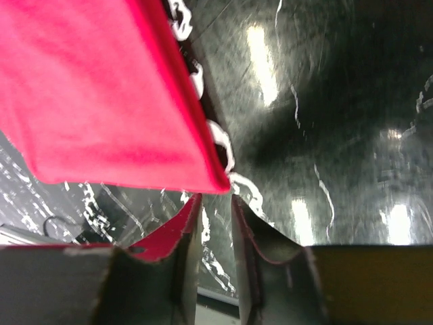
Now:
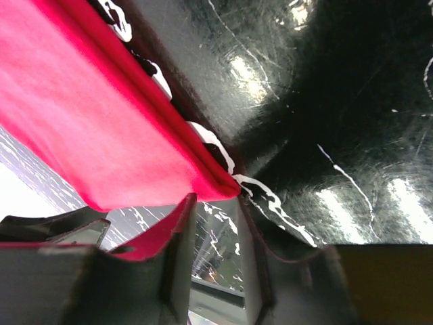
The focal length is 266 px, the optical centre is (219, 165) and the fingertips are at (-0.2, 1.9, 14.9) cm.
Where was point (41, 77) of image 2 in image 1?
[54, 34]
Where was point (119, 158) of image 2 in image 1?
[111, 133]
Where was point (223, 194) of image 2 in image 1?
[218, 188]
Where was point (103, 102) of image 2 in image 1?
[124, 80]
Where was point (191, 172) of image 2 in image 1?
[195, 164]
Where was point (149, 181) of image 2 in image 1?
[142, 163]
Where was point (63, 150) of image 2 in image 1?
[27, 108]
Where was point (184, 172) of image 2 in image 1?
[187, 163]
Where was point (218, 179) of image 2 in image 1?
[218, 175]
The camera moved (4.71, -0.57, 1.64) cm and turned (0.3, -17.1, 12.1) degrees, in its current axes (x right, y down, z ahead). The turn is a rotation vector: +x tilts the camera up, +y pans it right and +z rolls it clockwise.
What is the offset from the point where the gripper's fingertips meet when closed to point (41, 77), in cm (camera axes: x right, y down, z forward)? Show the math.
Same point in image 1: (54, 34)
Lens distortion: small
With the camera's turn undone = (54, 34) rotated by (-0.3, 17.1, -12.1) degrees = (130, 78)
Disparity in x = 130 - 41 = 89 px
Pixels from centre = 130 - 219 = -89 px
Depth = (focal length * move right - pixels from centre * move ahead) / disparity = (266 * 4.71 - (-89) * 1.64) / 89 = (1252.86 - (-145.96)) / 89 = 1398.82 / 89 = 15.7 cm
Right of the camera = (x - centre x) * depth / focal length = (41 - 219) * 15.7 / 266 = -10.5 cm
Down from the camera = (y - centre y) * depth / focal length = (77 - 165) * 15.7 / 266 = -5.2 cm
Offset = (right, down, depth) - fingertips = (-10.5, -5.2, 15.7) - (-0.2, 1.9, 14.9) = (-10.3, -7.1, 0.8) cm
Is that point where the fingertips would close? no
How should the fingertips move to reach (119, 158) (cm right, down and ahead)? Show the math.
Same point in image 1: (111, 133)
Lens distortion: small
With the camera's turn undone = (111, 133) rotated by (-0.3, 17.1, -12.1) degrees = (191, 150)
Disparity in x = 191 - 119 = 72 px
Pixels from centre = 191 - 219 = -28 px
Depth = (focal length * move right - pixels from centre * move ahead) / disparity = (266 * 4.71 - (-28) * 1.64) / 72 = (1252.86 - (-45.92)) / 72 = 1298.78 / 72 = 18.0 cm
Right of the camera = (x - centre x) * depth / focal length = (119 - 219) * 18.0 / 266 = -6.8 cm
Down from the camera = (y - centre y) * depth / focal length = (158 - 165) * 18.0 / 266 = -0.5 cm
Offset = (right, down, depth) - fingertips = (-6.8, -0.5, 18.0) - (-0.2, 1.9, 14.9) = (-6.6, -2.4, 3.1) cm
Is that point where the fingertips would close? no
